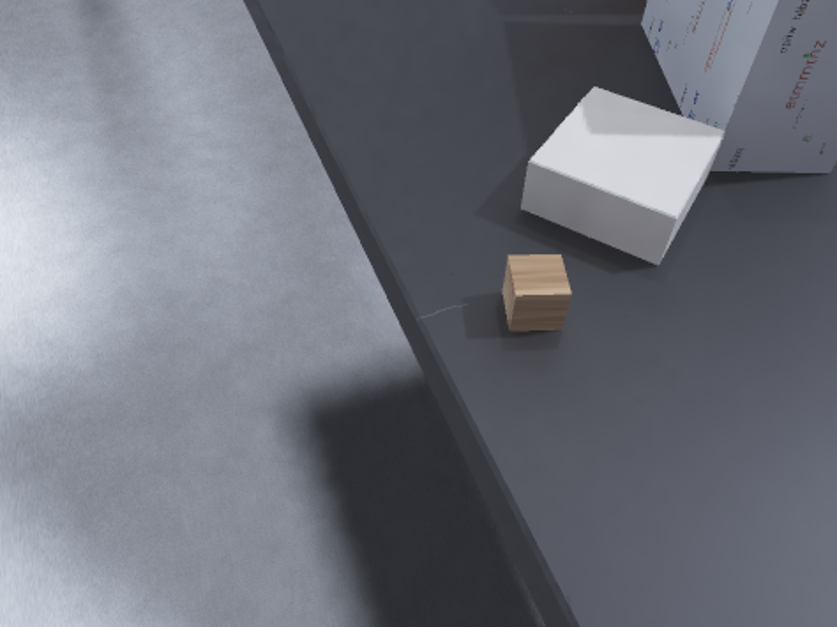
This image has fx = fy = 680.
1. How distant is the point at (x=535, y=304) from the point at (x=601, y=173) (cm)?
7.9 cm.
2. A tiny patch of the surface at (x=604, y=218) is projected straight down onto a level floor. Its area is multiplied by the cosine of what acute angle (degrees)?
90 degrees.
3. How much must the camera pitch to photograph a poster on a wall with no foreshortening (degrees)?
50 degrees.
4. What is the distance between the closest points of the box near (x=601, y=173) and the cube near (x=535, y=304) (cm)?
4.1 cm.
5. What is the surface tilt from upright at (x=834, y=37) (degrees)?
0 degrees.
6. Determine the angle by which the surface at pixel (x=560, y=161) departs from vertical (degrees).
89 degrees.
